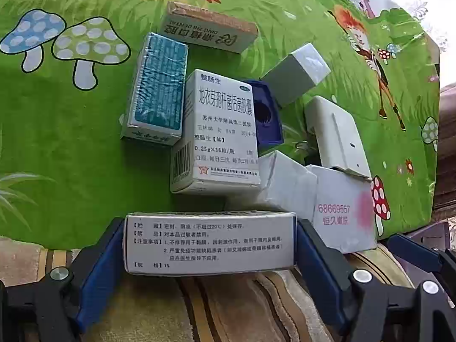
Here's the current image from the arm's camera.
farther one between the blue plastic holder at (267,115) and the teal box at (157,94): blue plastic holder
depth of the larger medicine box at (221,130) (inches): 5.6
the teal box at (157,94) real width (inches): 1.2
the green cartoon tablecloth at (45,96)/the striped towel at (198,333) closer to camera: striped towel
